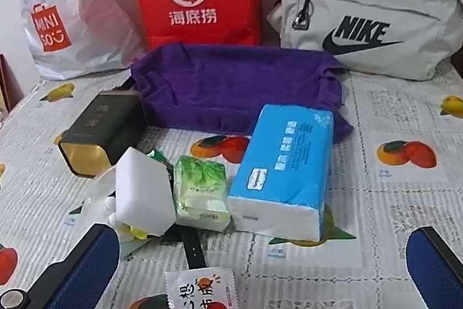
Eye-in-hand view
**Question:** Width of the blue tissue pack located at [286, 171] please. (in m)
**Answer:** About 0.089 m.

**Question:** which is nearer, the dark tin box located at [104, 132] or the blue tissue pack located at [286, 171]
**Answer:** The blue tissue pack is closer to the camera.

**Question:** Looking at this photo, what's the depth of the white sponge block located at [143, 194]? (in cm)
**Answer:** Its depth is about 29.0 cm.

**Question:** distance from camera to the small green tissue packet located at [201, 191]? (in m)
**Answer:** 0.332 m.

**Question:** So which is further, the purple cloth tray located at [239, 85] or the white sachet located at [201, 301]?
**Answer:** The purple cloth tray is more distant.

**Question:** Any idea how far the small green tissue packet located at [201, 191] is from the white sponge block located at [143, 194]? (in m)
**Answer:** The distance is about 0.062 m.

